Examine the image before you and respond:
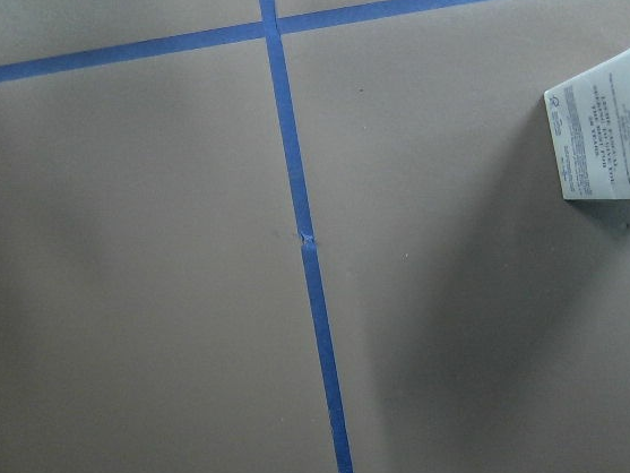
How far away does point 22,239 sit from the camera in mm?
334

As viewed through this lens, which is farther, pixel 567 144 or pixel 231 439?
pixel 231 439

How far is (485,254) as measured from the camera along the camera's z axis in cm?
33.5

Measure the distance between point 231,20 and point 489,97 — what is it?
0.166 meters

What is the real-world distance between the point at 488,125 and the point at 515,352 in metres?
0.147

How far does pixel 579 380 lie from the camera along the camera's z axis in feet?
1.117

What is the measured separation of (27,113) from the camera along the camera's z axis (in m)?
0.329

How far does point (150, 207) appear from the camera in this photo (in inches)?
13.12

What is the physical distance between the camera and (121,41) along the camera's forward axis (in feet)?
1.071

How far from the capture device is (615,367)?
34.0cm

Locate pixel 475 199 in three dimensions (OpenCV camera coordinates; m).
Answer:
(0.102, -0.023, 0.333)

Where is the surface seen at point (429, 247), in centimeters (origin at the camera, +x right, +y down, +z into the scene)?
(7.3, 0.7, 33.5)

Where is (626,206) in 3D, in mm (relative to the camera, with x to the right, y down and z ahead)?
(198, -19, 333)

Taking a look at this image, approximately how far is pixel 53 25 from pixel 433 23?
23.3 cm

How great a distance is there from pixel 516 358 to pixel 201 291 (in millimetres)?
208

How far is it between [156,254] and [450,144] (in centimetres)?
19.8

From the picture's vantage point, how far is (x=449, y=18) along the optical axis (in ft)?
1.068

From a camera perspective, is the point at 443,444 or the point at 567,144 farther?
the point at 443,444

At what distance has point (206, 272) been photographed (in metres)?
0.336

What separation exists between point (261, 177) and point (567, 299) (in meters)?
0.211

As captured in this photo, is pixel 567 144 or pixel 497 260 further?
pixel 497 260
